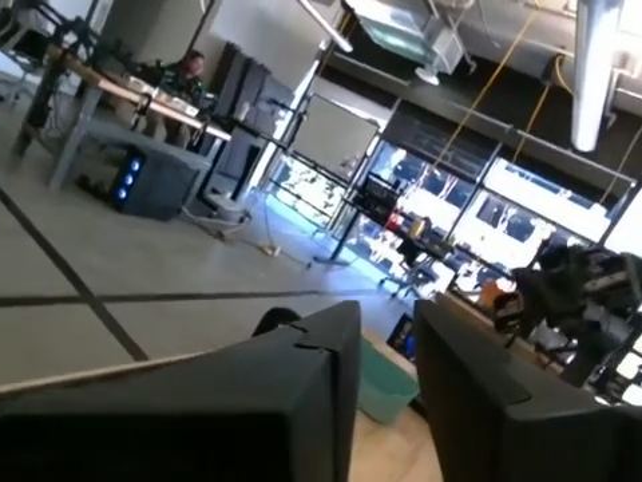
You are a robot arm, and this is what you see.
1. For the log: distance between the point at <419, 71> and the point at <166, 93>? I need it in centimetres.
293.0
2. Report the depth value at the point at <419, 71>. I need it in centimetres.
506.1
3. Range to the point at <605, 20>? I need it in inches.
112.4
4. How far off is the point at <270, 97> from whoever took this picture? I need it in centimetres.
481.0
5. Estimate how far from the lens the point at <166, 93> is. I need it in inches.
142.1
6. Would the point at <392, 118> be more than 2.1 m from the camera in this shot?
Yep
